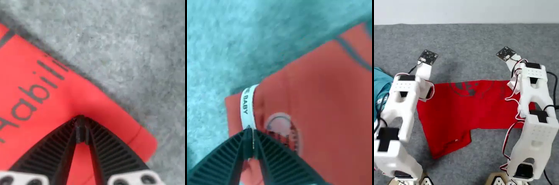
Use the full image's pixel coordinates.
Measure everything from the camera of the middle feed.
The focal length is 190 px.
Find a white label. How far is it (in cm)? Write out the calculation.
Pixel: (247, 106)
Edges: (247, 127), (250, 86)
Size in the image = √((250 - 247)² + (127 - 86)²) = 41 px
Actual size ≈ 2.7 cm
Depth = focal length · actual size / size in the image = 190 · 2.7 / 41 = 12.5 cm
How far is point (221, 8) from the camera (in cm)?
14.3
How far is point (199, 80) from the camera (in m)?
0.149
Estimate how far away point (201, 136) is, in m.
0.154
